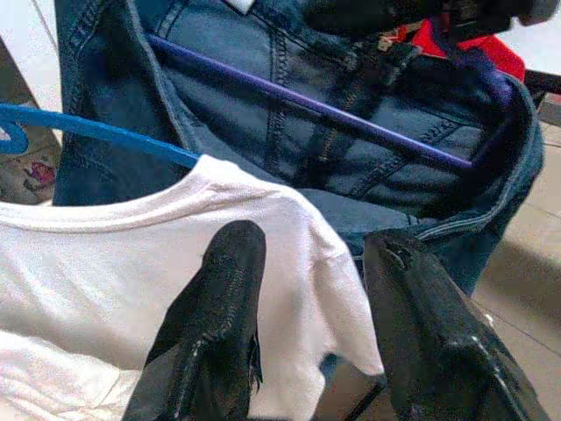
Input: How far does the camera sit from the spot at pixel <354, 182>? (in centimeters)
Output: About 28.3 cm
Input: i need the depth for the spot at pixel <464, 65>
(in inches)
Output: About 9.0 in
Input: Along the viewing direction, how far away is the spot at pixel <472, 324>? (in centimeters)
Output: About 6.3 cm
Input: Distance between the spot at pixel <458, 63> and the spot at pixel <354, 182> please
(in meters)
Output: About 0.107 m
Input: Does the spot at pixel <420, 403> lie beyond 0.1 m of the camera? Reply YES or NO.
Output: NO
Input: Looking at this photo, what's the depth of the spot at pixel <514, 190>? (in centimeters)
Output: About 23.2 cm
